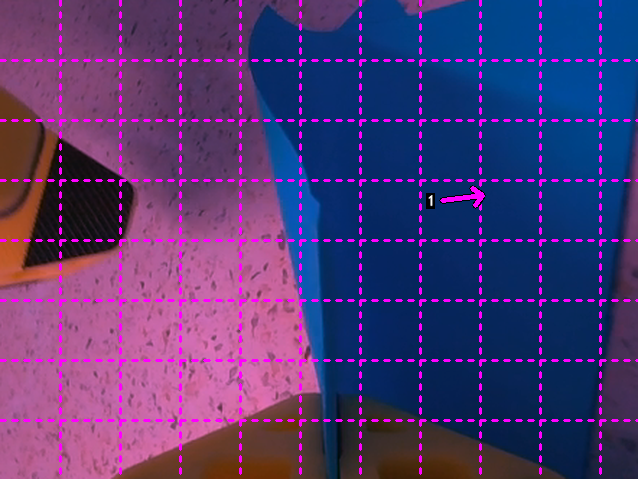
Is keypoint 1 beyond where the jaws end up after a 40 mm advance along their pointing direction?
No.

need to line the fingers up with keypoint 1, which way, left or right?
right

